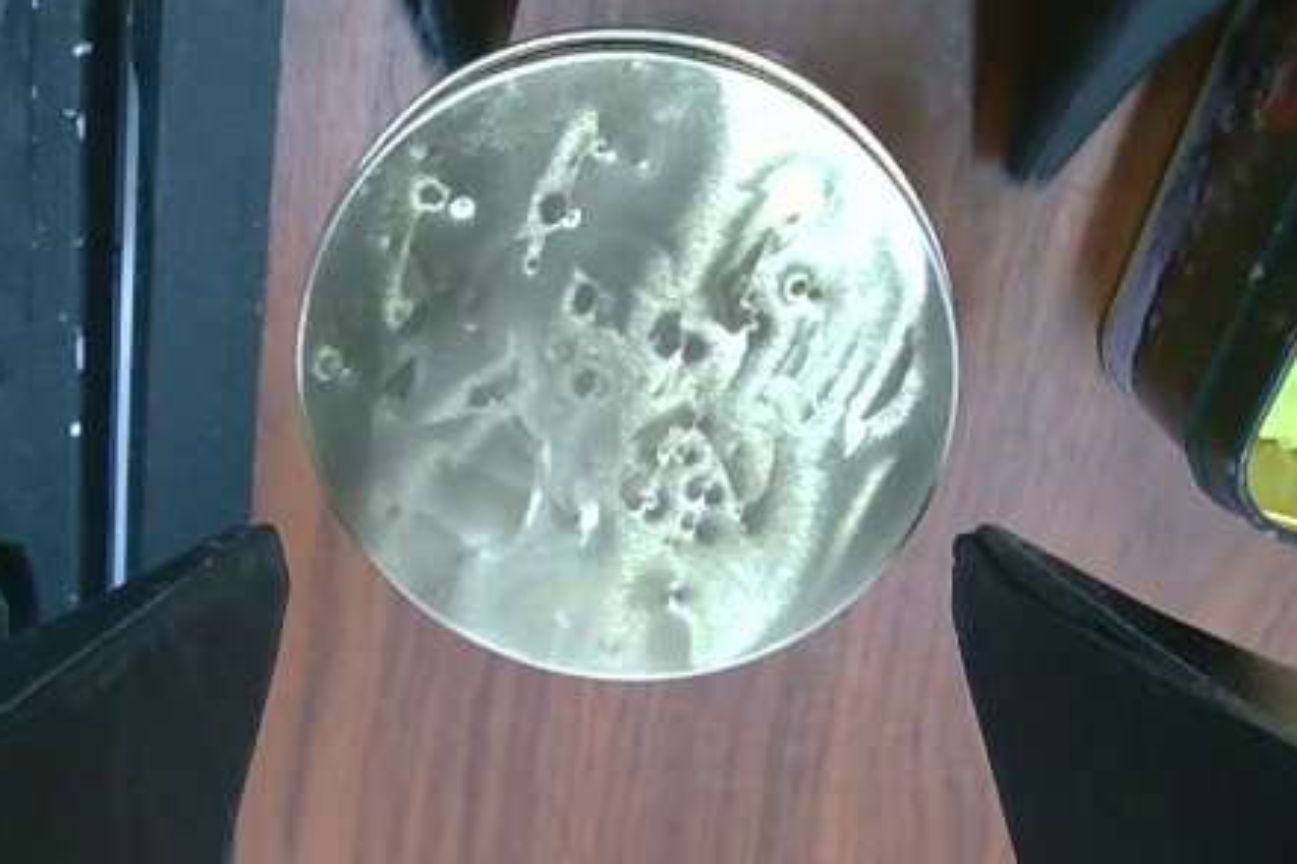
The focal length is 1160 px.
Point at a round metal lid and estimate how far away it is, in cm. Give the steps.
Position in the image: (629, 340)
Opposite edges: (299, 355), (956, 355)
Apparent size = 956 - 299 = 657 px
Actual size ≈ 8.0 cm
Depth = focal length · actual size / apparent size = 1160 · 8.0 / 657 = 14.1 cm
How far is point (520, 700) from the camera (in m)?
0.244
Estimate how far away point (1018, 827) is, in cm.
12.6
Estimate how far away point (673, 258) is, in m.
0.135
